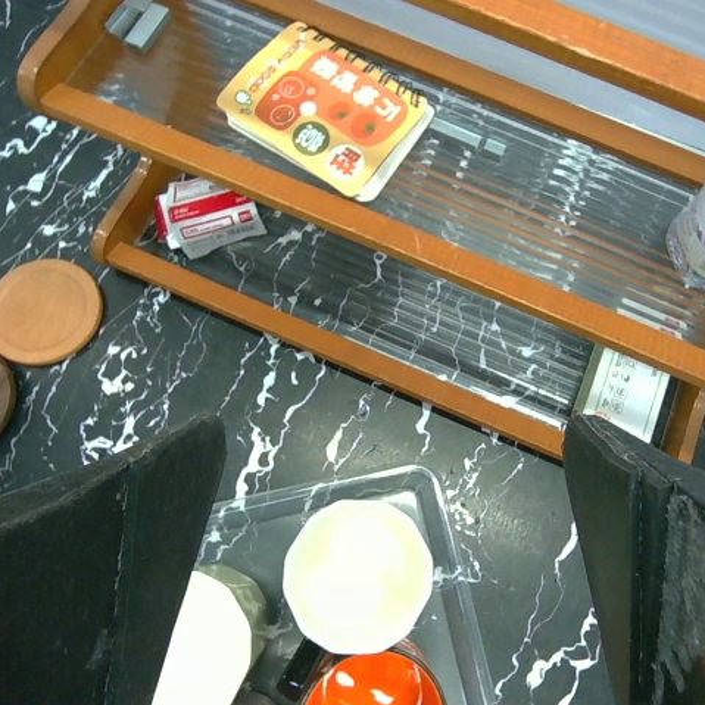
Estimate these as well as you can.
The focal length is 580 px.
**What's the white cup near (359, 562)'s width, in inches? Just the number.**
3.3

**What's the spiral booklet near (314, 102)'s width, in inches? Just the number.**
4.4

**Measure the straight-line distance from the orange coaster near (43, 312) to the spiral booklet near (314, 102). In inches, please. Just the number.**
11.4

